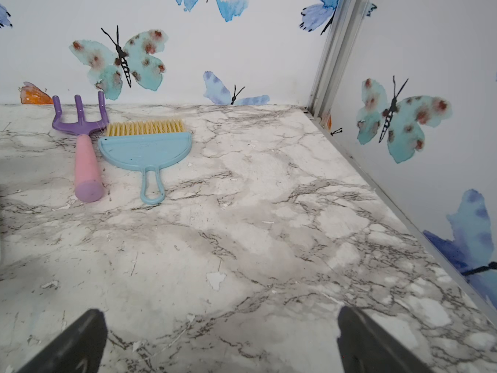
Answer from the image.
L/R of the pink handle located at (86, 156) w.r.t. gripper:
Left
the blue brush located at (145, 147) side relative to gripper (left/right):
Left
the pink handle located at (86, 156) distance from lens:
27.4 centimeters
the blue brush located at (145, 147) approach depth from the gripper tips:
24.7 centimeters
